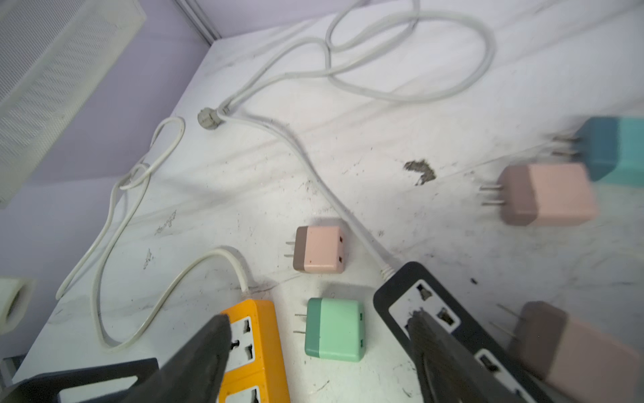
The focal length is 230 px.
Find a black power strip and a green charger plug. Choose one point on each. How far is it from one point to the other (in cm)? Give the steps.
Black power strip: pixel (410, 291), depth ≈ 16.9 cm
Green charger plug: pixel (334, 340), depth ≈ 17.8 cm
Difference in the image plane ≈ 6.9 cm
Depth difference = 17.8 - 16.9 = 0.9 cm
Distance = √(difference in the image plane² + depth difference²) = √(6.9² + 0.9²) = 7.0 cm
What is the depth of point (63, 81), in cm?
30.6
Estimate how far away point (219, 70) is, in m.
0.489
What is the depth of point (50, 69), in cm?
29.2
